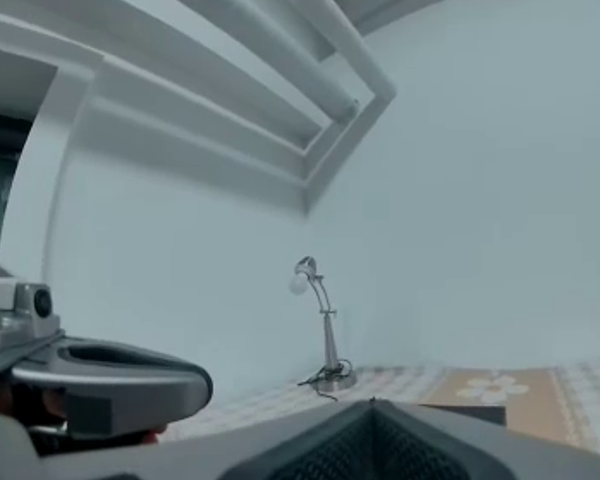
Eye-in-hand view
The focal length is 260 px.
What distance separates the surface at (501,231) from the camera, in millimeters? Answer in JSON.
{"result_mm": 635}
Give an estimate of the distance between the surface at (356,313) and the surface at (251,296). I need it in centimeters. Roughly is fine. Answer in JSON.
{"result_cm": 40}
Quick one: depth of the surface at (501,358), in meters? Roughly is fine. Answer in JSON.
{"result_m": 0.56}
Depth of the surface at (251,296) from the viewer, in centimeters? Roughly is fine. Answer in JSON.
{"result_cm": 94}
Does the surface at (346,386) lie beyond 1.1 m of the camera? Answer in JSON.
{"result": false}
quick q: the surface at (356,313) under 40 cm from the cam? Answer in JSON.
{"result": false}
